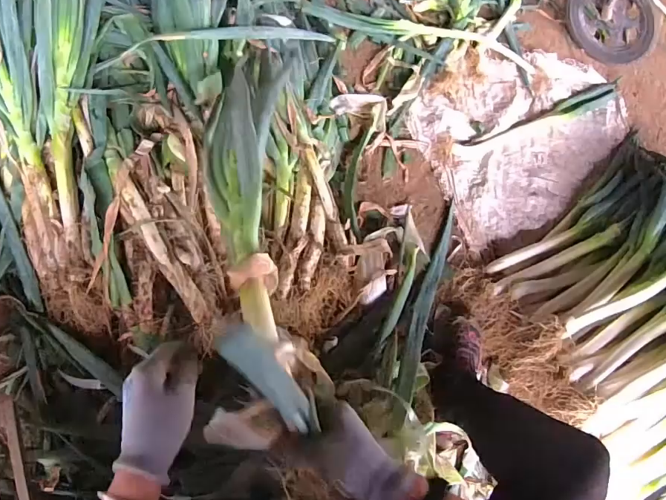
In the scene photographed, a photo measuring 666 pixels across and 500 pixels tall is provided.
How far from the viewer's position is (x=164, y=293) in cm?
69.1

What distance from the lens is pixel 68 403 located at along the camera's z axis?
2.165ft

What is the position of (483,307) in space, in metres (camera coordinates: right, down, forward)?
(0.305, 0.113, 0.881)

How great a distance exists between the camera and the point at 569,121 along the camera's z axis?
1279 mm

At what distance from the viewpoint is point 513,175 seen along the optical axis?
3.634 ft

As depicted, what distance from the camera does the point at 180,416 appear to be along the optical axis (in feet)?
1.163

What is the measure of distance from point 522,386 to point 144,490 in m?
0.695

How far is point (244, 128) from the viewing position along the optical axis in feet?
1.972

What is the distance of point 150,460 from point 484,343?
713 millimetres

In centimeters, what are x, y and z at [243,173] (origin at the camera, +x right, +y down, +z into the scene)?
(-10.7, -9.2, 53.7)

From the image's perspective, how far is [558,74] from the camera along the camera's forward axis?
4.377 ft

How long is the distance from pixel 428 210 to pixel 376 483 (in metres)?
0.713

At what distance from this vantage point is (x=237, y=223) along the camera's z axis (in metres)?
0.507

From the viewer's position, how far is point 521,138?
3.841 ft

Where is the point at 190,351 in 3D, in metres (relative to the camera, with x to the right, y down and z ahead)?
(-0.133, 0.097, 0.411)
